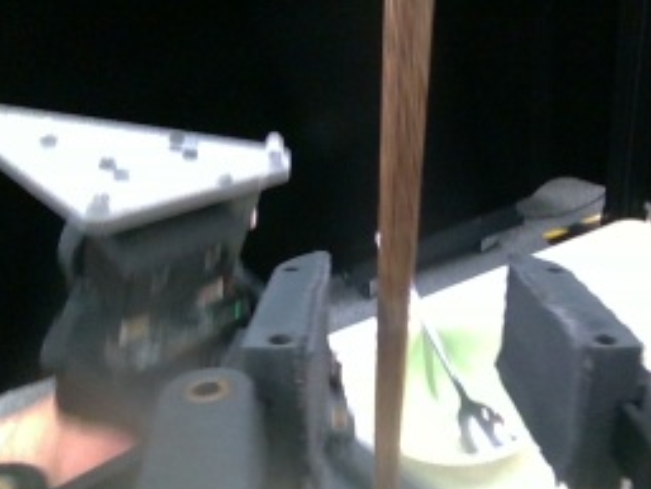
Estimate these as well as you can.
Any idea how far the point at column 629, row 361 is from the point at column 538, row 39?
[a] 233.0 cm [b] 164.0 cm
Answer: [b]
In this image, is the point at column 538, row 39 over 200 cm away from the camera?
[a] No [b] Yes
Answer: [a]
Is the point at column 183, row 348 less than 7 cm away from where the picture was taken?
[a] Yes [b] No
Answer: [b]
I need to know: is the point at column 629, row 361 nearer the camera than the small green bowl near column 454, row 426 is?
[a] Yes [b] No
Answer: [a]
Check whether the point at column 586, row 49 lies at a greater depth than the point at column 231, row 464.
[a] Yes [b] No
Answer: [a]
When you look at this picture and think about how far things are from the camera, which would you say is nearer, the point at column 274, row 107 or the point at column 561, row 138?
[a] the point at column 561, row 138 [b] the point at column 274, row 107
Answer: [b]
